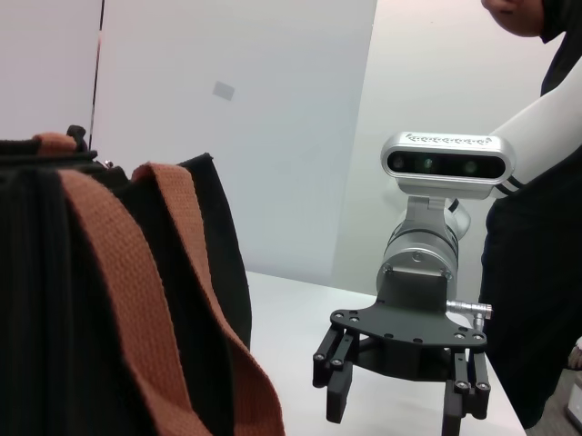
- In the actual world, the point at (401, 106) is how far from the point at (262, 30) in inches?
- ~40.4 inches
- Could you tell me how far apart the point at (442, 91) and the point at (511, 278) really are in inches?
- ~35.5 inches
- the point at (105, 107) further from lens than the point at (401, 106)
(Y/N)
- N
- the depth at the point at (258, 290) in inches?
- ~32.8 inches
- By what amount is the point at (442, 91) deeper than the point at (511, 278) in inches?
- ~28.8 inches
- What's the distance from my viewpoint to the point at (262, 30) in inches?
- ~33.6 inches
